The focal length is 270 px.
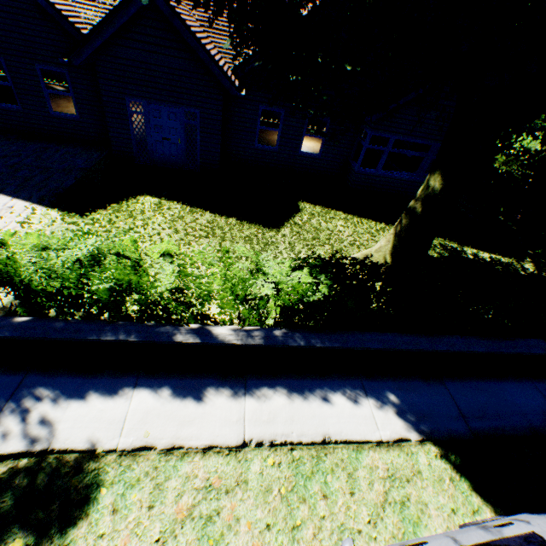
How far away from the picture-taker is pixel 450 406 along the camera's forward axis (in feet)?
16.8

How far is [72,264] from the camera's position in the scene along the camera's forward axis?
405cm

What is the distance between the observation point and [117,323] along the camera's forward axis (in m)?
4.41

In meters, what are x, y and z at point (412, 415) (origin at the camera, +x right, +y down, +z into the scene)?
(2.49, 2.54, 4.88)

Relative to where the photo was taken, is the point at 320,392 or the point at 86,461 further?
the point at 320,392

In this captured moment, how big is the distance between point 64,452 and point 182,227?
5884mm

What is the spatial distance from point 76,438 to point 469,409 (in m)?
6.59

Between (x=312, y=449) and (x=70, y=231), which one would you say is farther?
(x=70, y=231)

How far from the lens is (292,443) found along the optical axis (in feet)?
13.8

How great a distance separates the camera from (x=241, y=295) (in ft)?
14.4

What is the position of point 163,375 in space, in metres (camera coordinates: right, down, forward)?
(-1.86, 1.74, 4.63)

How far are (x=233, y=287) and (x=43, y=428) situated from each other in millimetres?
3249

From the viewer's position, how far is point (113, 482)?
11.4 ft

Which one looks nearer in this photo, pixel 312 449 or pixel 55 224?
pixel 312 449

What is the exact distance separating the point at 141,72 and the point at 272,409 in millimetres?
11025

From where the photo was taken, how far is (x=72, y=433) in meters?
3.80

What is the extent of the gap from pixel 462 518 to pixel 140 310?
5611 millimetres

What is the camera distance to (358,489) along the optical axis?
389 centimetres

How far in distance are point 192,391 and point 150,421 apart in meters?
0.71

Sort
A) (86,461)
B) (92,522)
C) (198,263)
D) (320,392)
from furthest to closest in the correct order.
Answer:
1. (198,263)
2. (320,392)
3. (86,461)
4. (92,522)

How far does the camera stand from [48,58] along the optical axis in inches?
378

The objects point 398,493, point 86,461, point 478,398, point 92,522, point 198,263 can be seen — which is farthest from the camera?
point 198,263

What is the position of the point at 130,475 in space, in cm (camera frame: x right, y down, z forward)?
(-186, 265, 357)
